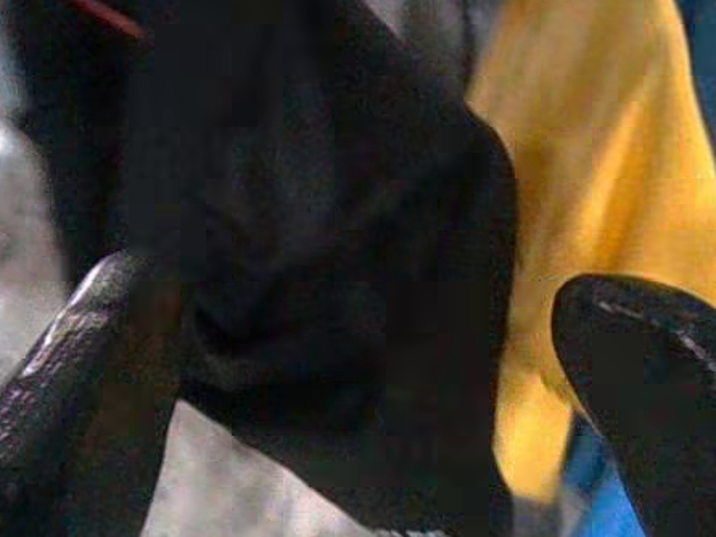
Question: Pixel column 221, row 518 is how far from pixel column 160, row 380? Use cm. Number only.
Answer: 79.7

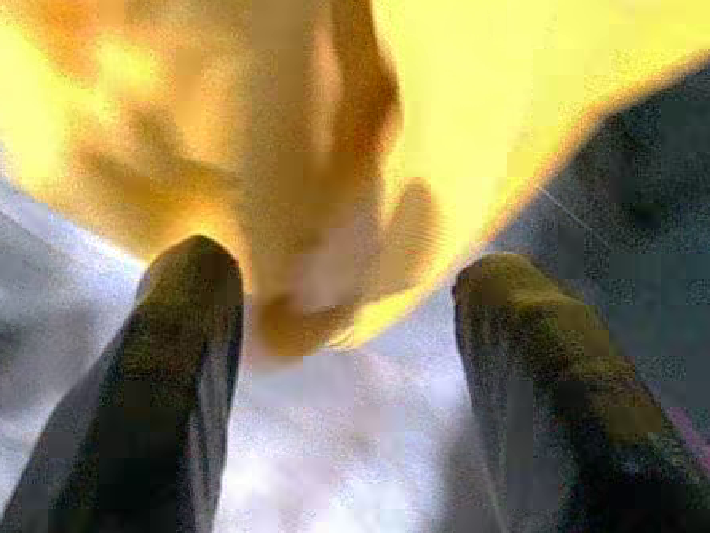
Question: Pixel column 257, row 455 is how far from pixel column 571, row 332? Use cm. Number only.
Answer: 72.4

